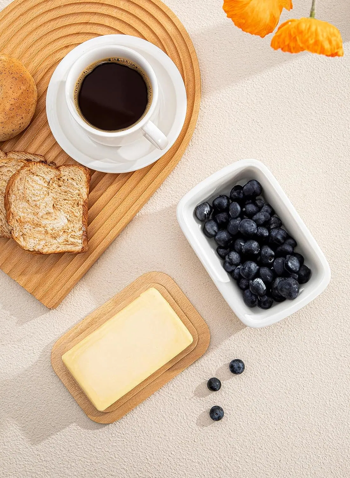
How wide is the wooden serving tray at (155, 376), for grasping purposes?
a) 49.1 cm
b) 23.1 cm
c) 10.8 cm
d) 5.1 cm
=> c
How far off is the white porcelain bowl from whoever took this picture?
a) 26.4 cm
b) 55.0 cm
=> b
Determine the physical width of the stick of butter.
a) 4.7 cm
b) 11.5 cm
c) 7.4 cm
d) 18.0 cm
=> c
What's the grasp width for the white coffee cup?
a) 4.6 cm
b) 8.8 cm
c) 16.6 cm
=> b
